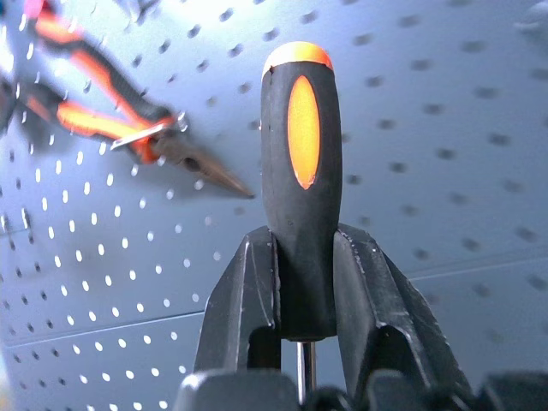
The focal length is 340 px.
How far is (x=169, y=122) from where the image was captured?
0.665ft

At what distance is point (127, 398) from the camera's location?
24.4 centimetres

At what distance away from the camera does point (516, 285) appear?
0.545 feet

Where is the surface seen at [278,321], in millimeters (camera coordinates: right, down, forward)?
(1, 22, 65)

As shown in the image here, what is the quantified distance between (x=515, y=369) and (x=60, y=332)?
0.304 metres

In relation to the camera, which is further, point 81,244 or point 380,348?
point 81,244

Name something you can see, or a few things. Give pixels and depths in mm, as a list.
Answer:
- screwdriver (300,180): 88 mm

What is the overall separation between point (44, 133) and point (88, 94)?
50mm

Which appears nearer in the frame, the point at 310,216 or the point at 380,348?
the point at 380,348

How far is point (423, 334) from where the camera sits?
0.061 m

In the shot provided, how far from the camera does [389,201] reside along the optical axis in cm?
17.8

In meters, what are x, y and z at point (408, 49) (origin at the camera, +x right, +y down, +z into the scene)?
(0.069, -0.081, 0.169)

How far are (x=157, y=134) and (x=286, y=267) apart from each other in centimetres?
14.4

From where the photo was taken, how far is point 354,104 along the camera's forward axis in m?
0.179

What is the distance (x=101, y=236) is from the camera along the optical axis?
240mm

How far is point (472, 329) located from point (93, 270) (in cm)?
24.6

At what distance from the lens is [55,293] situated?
0.260 meters

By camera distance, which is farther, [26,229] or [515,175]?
[26,229]
